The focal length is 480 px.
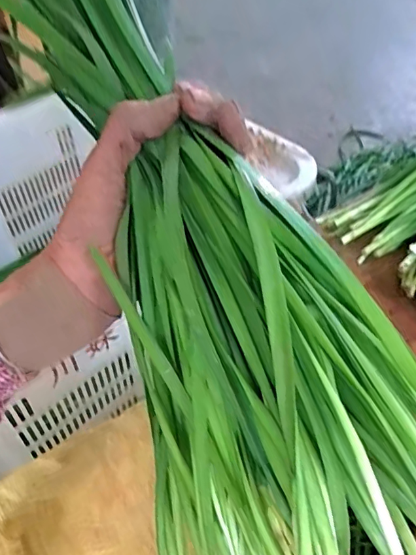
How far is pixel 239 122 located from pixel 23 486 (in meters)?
0.304

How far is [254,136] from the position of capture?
78.1cm

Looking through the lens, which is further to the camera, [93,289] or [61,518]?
[61,518]

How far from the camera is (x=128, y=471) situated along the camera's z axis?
328 mm

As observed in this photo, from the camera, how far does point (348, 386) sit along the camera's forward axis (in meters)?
0.218

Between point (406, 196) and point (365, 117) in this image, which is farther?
point (365, 117)

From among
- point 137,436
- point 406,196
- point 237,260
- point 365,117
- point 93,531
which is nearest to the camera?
point 237,260

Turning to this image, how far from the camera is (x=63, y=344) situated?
284 mm

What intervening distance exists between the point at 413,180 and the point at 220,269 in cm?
30.7

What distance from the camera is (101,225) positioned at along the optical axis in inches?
10.70

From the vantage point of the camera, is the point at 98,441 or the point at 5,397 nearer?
the point at 5,397

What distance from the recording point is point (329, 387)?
0.693 ft

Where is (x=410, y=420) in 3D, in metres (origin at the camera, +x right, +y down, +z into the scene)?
(0.094, 0.066, 0.215)

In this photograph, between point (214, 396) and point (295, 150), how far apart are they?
0.575 m

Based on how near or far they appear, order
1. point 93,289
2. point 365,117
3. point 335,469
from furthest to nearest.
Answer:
1. point 365,117
2. point 93,289
3. point 335,469

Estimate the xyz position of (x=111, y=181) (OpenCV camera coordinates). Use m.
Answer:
(-0.050, -0.045, 0.274)

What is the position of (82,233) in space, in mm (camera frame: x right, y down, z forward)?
(-67, -19, 271)

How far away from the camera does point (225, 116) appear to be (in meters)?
0.258

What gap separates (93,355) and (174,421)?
35.0cm

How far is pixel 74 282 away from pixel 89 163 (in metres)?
0.059

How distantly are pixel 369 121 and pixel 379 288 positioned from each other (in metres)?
1.364

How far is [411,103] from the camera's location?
1.686 meters

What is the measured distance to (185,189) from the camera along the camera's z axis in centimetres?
25.5
